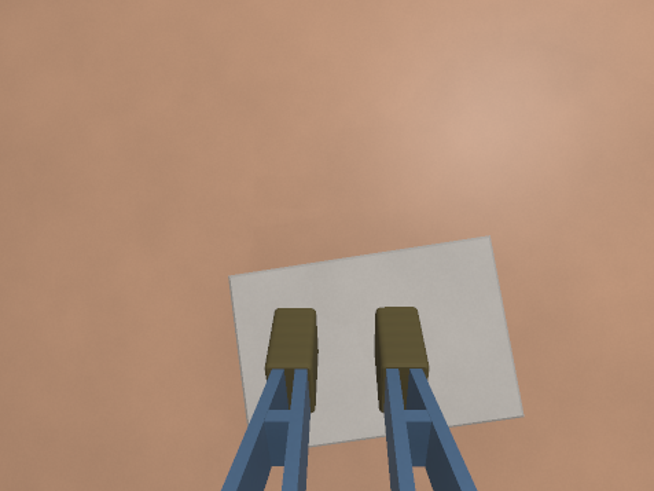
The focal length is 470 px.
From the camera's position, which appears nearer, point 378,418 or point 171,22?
point 378,418

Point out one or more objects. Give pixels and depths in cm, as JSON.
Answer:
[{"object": "box", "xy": [346, 333], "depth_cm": 14.8}]

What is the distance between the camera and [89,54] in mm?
190

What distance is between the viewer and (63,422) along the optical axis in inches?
6.97

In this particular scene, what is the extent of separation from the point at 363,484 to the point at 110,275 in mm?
123

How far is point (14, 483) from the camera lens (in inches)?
6.93

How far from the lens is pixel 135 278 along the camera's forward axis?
0.181 metres

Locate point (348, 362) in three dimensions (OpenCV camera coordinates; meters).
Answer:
(0.007, 0.037, 0.147)

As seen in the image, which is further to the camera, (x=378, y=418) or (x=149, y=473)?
(x=149, y=473)

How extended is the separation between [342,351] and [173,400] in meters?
0.073

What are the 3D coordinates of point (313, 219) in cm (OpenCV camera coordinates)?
(-0.5, -1.0, 17.9)

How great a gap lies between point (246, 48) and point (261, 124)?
0.105 ft

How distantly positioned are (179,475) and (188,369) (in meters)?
0.038

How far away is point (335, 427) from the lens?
0.145m

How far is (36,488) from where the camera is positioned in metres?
0.176

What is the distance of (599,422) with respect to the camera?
167mm

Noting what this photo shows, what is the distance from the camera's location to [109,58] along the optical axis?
18.9cm
